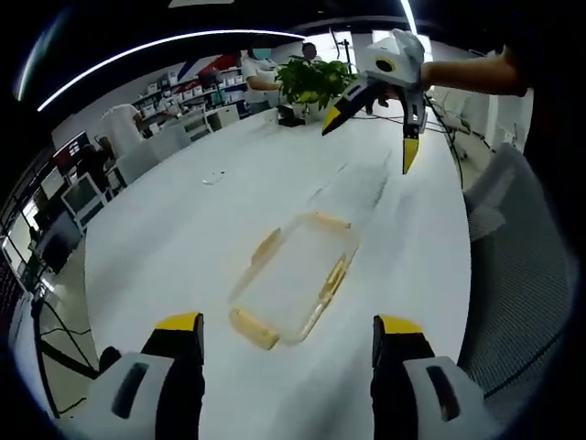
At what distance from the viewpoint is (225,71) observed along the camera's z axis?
428.2 cm

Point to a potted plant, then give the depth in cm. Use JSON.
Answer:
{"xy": [311, 81], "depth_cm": 63.5}

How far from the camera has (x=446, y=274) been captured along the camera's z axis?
193 millimetres

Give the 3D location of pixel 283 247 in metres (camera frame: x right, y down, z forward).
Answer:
(-0.009, 0.030, 0.275)

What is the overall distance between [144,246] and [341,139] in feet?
2.044

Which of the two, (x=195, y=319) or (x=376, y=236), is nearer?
(x=195, y=319)

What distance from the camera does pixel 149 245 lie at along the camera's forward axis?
0.330m

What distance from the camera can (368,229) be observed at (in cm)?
27.6

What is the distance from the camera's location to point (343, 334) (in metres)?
0.175

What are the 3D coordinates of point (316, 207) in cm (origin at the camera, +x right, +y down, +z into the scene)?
(4.5, -3.3, 32.9)

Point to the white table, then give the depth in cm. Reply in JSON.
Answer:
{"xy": [183, 229], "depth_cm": 34.6}

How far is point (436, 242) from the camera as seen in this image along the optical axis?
0.233 meters

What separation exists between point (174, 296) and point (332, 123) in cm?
34.5

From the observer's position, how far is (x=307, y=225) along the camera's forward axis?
299mm

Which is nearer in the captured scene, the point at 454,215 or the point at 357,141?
the point at 454,215

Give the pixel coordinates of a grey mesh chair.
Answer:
(522, 274)

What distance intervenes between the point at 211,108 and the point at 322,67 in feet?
12.660

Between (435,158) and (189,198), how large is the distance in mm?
695

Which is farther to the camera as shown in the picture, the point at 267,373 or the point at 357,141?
the point at 357,141

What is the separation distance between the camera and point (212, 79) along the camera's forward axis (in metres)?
3.155
